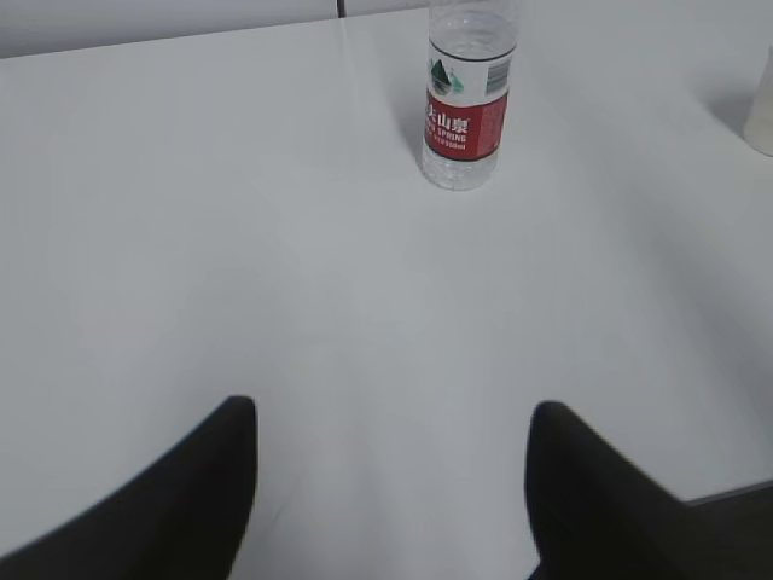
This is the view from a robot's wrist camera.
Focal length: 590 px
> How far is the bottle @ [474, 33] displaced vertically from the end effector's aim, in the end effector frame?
Up 3.1 inches
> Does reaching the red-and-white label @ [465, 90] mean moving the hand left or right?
Right
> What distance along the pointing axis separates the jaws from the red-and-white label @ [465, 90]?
Approx. 12.8 inches
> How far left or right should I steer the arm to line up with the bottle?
Right 2.0 inches
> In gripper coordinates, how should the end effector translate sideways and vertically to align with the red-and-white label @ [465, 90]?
Right 1.9 inches and up 1.7 inches
